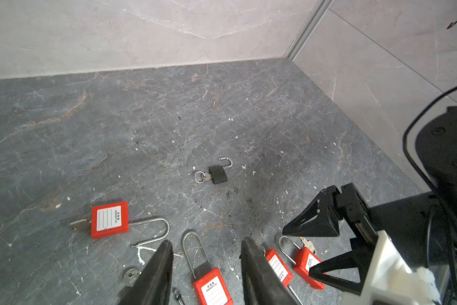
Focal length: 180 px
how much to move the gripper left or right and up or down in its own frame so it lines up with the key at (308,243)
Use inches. Move 8in right and 8in down.
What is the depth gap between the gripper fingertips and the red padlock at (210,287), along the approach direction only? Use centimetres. About 7cm along the axis.
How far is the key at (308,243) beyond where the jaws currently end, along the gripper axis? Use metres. Roughly 0.16m.
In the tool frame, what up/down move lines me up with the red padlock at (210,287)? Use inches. You'd move 7in down.
